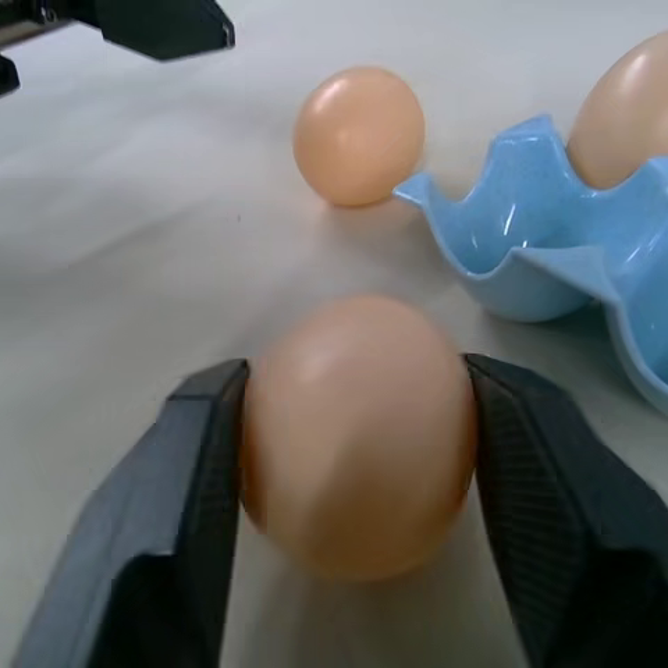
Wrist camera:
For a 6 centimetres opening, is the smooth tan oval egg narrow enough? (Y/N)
Y.
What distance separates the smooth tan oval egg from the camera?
Its depth is about 8.0 centimetres.
